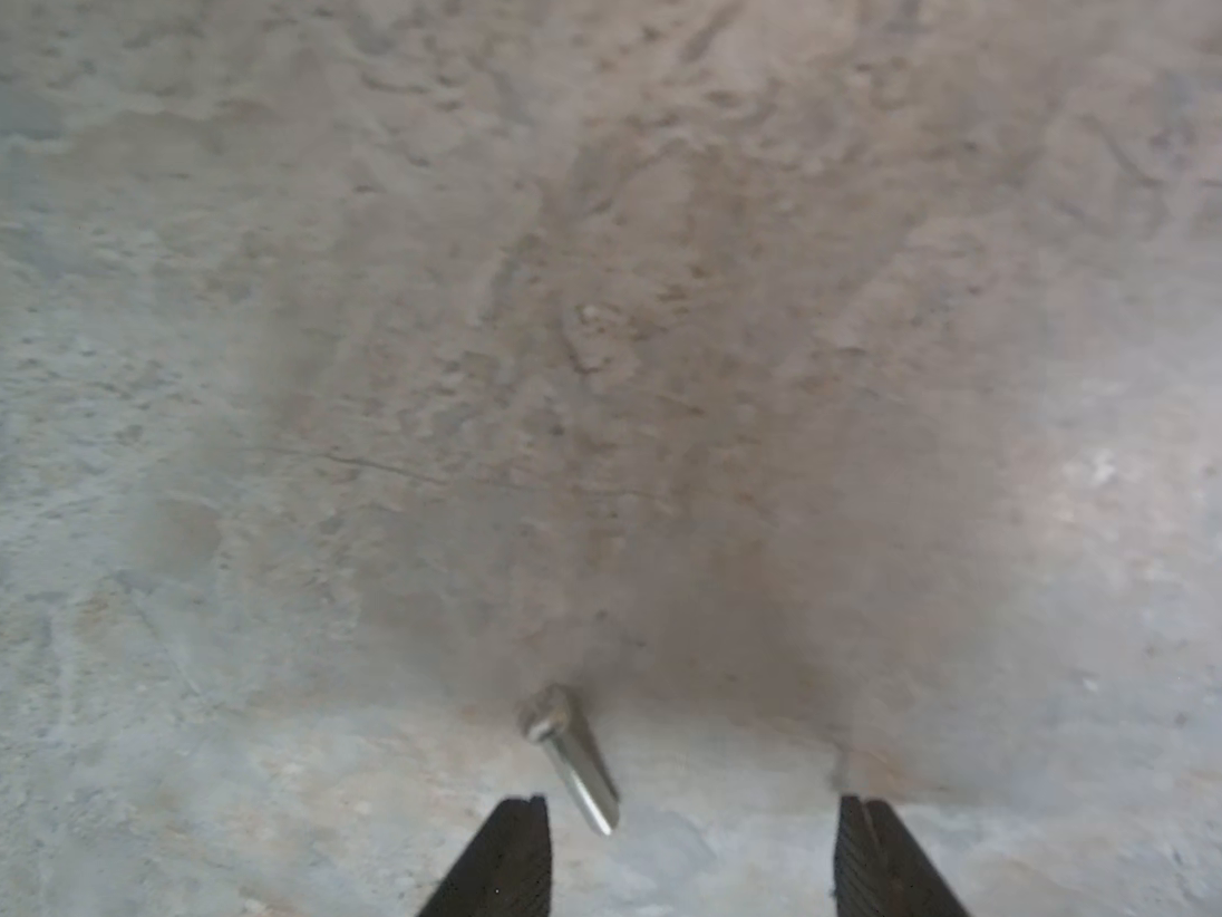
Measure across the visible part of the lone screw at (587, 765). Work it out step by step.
Actual size ≈ 2.1 cm
Edges: (536, 693), (620, 811)
Size in the image = sqrt((620 - 536)^2 + (811 - 693)^2) = 145 px
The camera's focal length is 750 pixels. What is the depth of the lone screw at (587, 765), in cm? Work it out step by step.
Distance from the camera = focal length * actual size / size in the image = 750 * 2.1 / 145 = 10.9 cm
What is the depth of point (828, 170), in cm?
7.3
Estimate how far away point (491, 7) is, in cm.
7.4
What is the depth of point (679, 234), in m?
0.08
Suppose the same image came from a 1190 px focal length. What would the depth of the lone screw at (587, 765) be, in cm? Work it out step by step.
Distance from the camera = focal length * actual size / size in the image = 1190 * 2.1 / 145 = 17.2 cm
